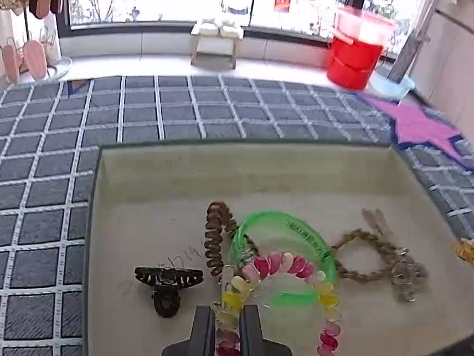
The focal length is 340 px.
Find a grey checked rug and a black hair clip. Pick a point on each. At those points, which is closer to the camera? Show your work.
Grey checked rug: pixel (2, 210), depth ≈ 24.7 cm
Black hair clip: pixel (165, 282), depth ≈ 20.3 cm
Depths: 20.3 < 24.7
Closer: black hair clip
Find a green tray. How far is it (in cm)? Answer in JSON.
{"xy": [401, 165], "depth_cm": 31.3}
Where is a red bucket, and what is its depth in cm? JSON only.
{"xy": [357, 51], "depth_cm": 159.1}
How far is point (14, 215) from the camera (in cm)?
24.5
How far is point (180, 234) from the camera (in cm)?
25.1
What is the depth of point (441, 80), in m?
1.59
